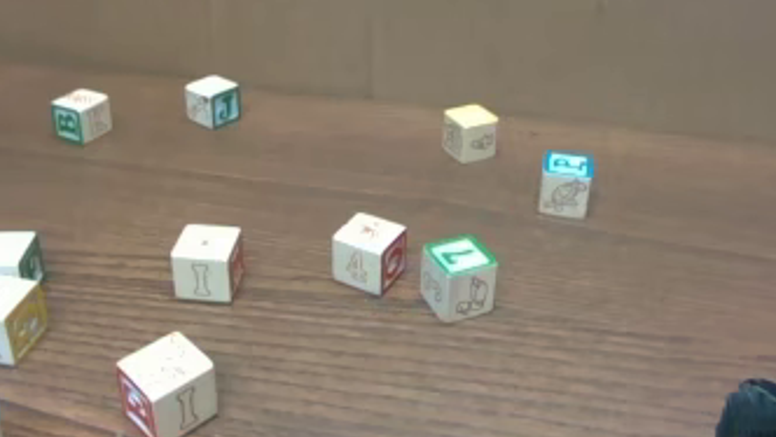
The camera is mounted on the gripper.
What is the remaining forward travel for the fingers to reach the white cube at (169, 393), in inches? A rough figure will do. Answer: 6
What is the remaining forward travel for the fingers to reach the pale yellow cube at (470, 125), in inches? A rough figure will do. Answer: 16
Identify whether the pale yellow cube at (470, 125) is left or right of the gripper in the image. Answer: right
